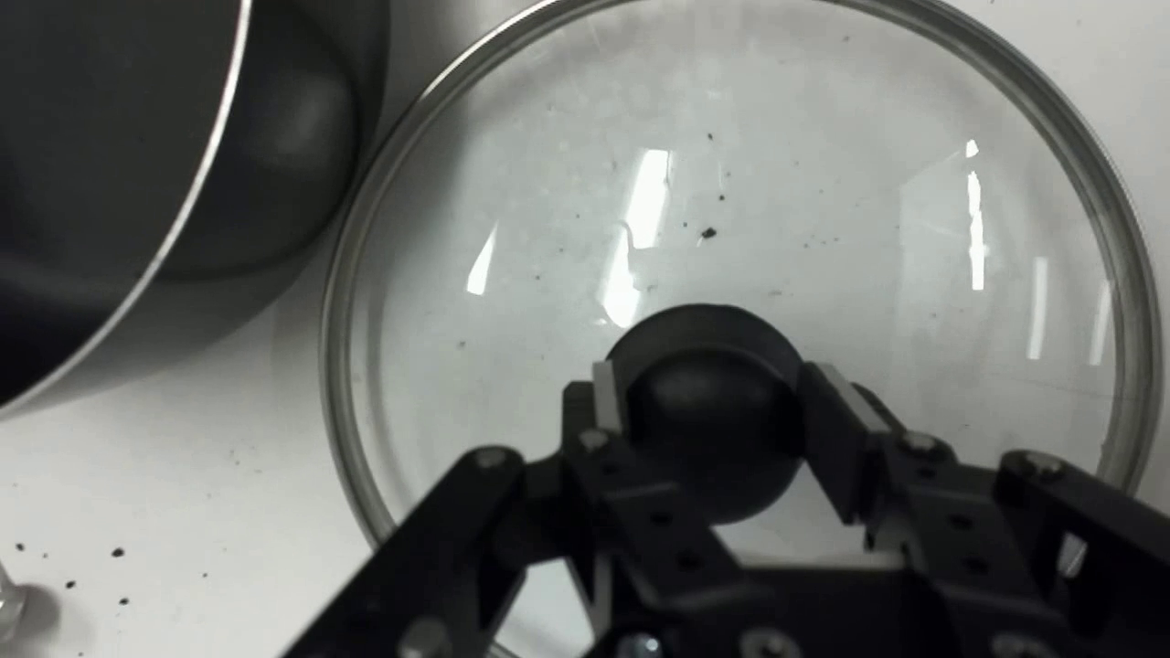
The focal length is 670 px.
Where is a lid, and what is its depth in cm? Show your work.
Position in the image: (806, 163)
Edges: (330, 277), (1135, 224)
Span in the image = sqrt((1135 - 330)^2 + (277 - 224)^2) = 807 px
Actual span: about 25.1 cm
Depth = focal length * actual span / span in the image = 670 * 25.1 / 807 = 20.8 cm
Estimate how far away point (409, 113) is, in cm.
22.0
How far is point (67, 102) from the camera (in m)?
0.258
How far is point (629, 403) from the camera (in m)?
0.162
